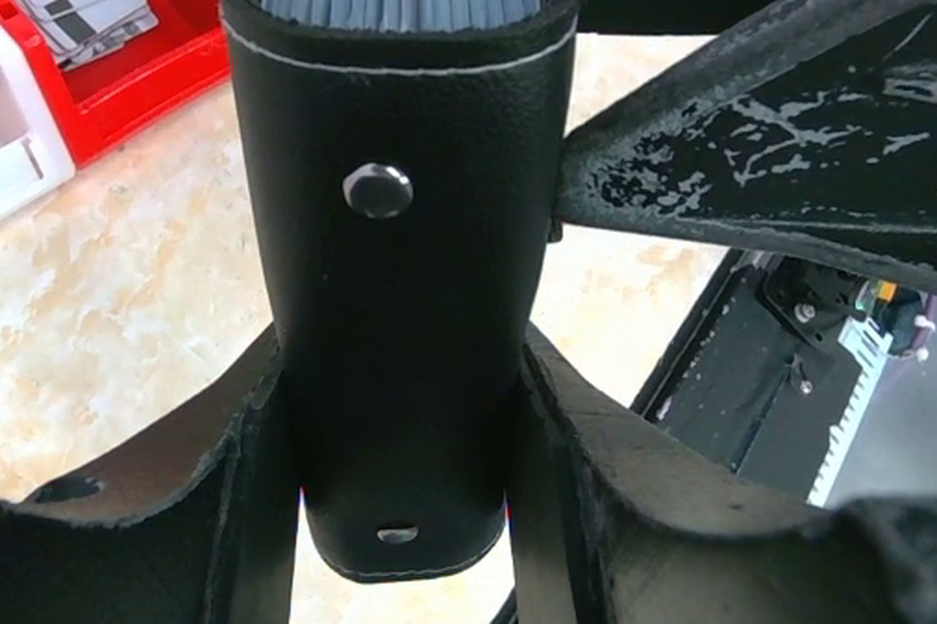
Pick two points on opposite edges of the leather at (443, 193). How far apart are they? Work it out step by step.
Real size ≈ 3.2 cm
Edge pixels: (254, 214), (554, 182)
Apparent size = √((554 - 254)² + (214 - 182)²) = 302 px
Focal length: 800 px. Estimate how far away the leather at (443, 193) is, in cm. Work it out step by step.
Depth = focal length · real size / apparent size = 800 · 3.2 / 302 = 8.5 cm
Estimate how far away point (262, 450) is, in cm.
9.4
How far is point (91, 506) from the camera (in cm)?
6.5
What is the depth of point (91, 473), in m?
0.080
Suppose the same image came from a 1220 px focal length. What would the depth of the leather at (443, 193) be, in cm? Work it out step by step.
Depth = focal length · real size / apparent size = 1220 · 3.2 / 302 = 12.9 cm
